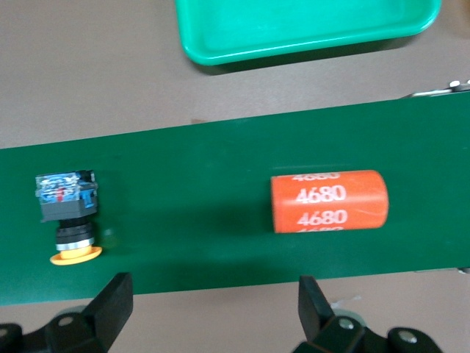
Q: Check whether the green plastic tray near (221, 31) sits less than 40 centimeters away from the jaw tips.
A: yes
